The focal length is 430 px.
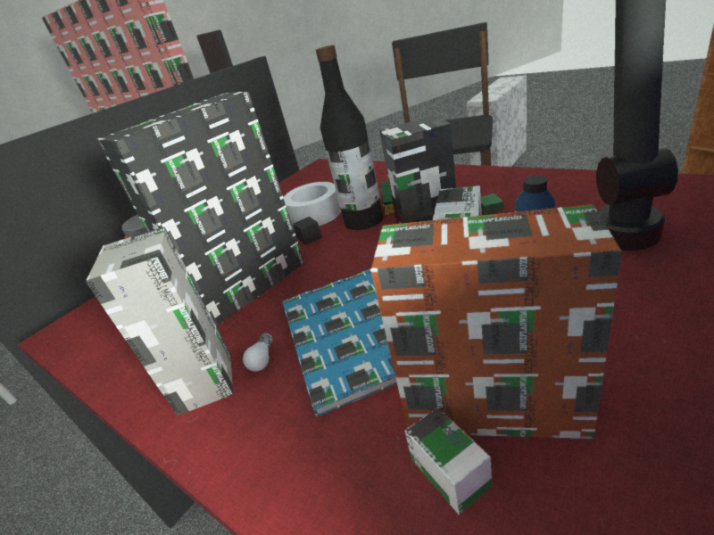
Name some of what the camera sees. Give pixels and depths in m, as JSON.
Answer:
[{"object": "bulb", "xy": [258, 353], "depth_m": 0.513}, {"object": "book", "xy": [341, 341], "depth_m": 0.523}, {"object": "box", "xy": [163, 318], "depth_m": 0.430}]

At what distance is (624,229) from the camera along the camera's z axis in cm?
55.7

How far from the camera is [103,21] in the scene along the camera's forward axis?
1.465 metres

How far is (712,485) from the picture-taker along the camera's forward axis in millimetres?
321

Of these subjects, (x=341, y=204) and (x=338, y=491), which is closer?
(x=338, y=491)

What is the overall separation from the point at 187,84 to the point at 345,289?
2.185 feet

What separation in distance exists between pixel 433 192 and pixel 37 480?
1.557 metres

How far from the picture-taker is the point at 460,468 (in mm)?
326

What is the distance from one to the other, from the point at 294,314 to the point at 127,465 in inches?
28.87

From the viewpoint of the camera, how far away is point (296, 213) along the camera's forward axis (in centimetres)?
82.2

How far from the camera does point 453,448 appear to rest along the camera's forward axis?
0.341 metres

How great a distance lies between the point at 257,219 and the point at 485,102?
169.2cm

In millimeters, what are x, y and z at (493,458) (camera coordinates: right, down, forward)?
(120, 168, 374)

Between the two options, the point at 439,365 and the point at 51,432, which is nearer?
the point at 439,365

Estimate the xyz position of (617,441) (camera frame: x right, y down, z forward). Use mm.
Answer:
(222, 149, 363)

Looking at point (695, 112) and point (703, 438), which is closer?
point (703, 438)

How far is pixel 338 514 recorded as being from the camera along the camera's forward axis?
0.361 meters

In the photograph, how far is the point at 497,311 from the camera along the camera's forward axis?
1.013 feet
